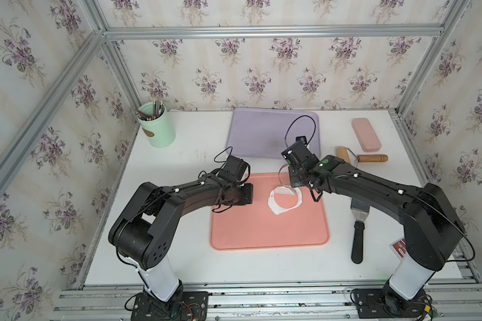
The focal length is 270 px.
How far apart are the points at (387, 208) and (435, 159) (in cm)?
69.9
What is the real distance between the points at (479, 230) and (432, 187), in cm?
56.6
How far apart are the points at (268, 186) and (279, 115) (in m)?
0.370
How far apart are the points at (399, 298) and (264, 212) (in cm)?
43.7
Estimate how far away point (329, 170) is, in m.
0.618
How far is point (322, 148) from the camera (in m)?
1.101
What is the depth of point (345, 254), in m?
0.846
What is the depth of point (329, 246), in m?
0.857
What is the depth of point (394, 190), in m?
0.514
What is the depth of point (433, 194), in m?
0.478
